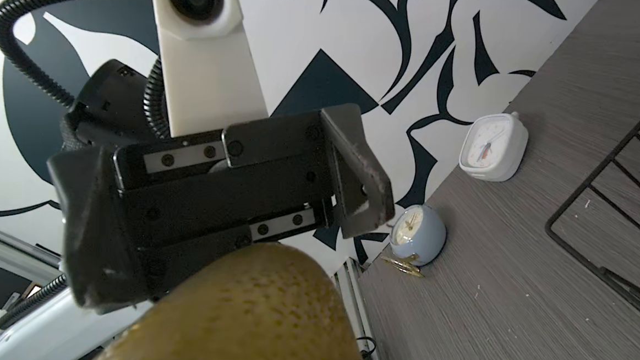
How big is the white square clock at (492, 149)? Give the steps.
Actual size ≈ 9.8 cm
Edge pixels: (482, 179), (505, 114)
Apparent size = sqrt((505 - 482)^2 + (179 - 114)^2) = 69 px
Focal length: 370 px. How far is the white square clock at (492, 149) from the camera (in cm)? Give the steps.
Depth = focal length * actual size / apparent size = 370 * 9.8 / 69 = 52.6 cm
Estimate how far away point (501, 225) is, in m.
0.504
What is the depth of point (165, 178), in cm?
18.4
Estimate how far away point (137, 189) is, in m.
0.174
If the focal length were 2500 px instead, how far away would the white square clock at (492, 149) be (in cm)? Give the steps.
Depth = focal length * actual size / apparent size = 2500 * 9.8 / 69 = 355.1 cm
